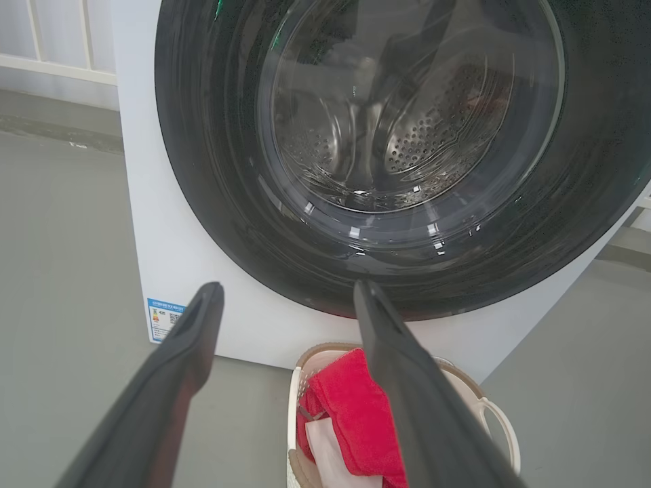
Operator: For the basket located at (495,414) and the spot at pixel (592,98), how much farther from the camera is the first? Use cm. Just the number.
Robot: 19.1
Operator: Would you say the washing machine located at (180,223) sits under 22 cm away from the camera? True or false?
Robot: False
Operator: Figure out whether the spot at pixel (505,434) or the spot at pixel (91,19) is nearer the camera.
Robot: spot at pixel (505,434)
Operator: How far is the spot at pixel (190,229) from me, looking through this camera? Use cm. Just the number.
Robot: 43.7
